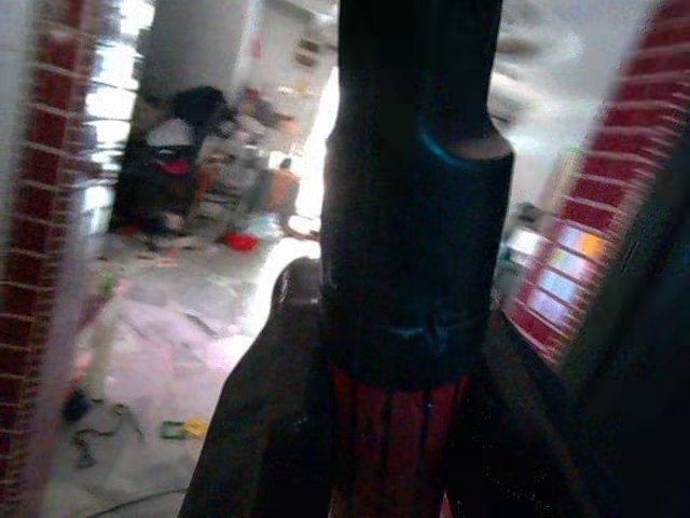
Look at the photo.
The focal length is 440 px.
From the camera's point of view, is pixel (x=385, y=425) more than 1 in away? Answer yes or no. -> yes
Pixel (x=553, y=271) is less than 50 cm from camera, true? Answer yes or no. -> no
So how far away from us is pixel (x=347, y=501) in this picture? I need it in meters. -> About 0.071 m.
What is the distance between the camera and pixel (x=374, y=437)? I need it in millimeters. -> Roughly 63 mm.
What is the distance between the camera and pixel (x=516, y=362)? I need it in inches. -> About 2.4 in.
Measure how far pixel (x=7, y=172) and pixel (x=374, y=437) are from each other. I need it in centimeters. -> Estimated: 65.3 cm.
